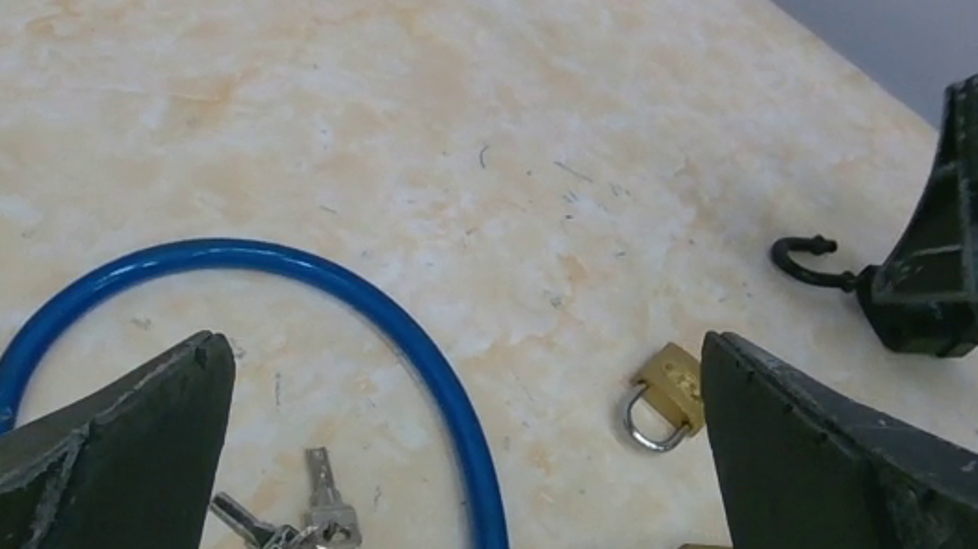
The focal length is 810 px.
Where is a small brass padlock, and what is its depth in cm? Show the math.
Location: (669, 377)
Edge pixels: (637, 371), (696, 430)
Apparent size = sqrt((696 - 637)^2 + (430 - 371)^2) = 83 px
Actual size ≈ 3.6 cm
Depth = focal length * actual size / apparent size = 810 * 3.6 / 83 = 35.1 cm
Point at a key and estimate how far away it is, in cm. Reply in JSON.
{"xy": [329, 516], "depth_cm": 28.5}
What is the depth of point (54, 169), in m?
0.35
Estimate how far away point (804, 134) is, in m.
0.58
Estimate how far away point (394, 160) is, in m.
0.42
